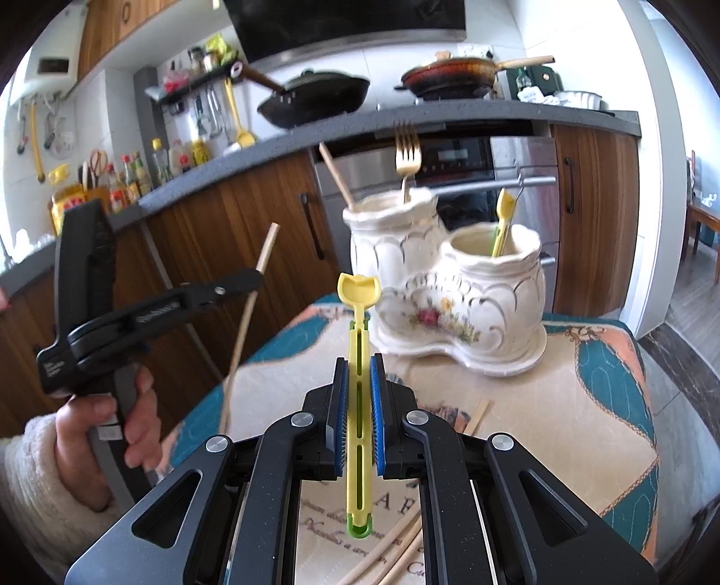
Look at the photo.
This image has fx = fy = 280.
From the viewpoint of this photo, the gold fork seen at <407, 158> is twenty-five centimetres away.
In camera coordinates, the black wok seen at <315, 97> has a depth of sixty centimetres.
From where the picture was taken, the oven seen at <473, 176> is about fifty-three centimetres away.
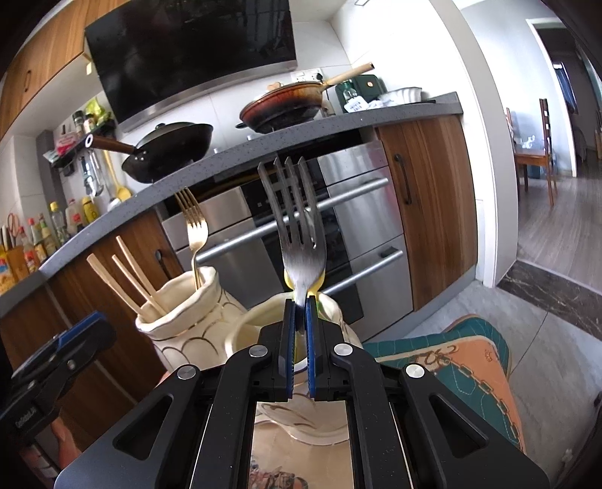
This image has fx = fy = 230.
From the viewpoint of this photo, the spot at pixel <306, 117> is seventy centimetres away.
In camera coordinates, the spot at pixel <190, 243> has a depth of twenty centimetres.
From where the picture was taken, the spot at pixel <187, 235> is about forty-eight centimetres away.
